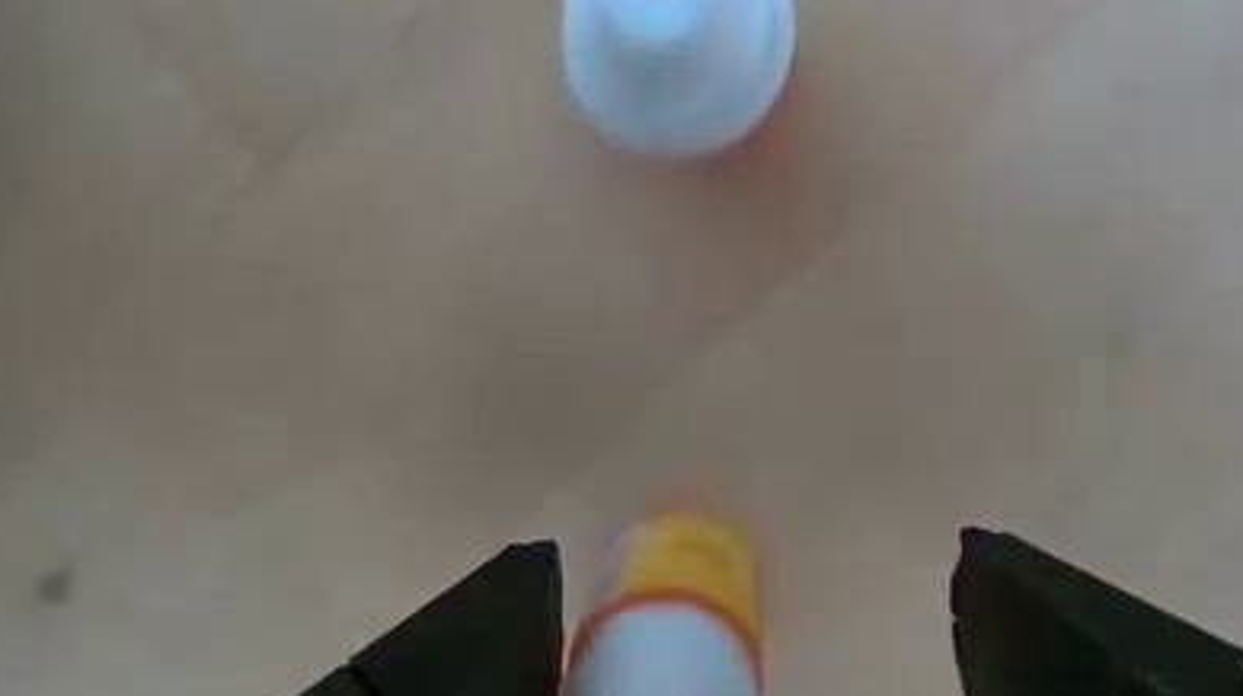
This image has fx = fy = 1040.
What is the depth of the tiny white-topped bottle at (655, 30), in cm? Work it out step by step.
Real size ≈ 1.6 cm
Edge pixels: (563, 30), (794, 30)
Size in the image = 794 - 563 = 231 px
Distance from the camera = focal length × real size / size in the image = 1040 × 1.6 / 231 = 7.2 cm
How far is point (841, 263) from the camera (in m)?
0.113
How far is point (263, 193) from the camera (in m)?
0.117
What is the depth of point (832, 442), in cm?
11.8
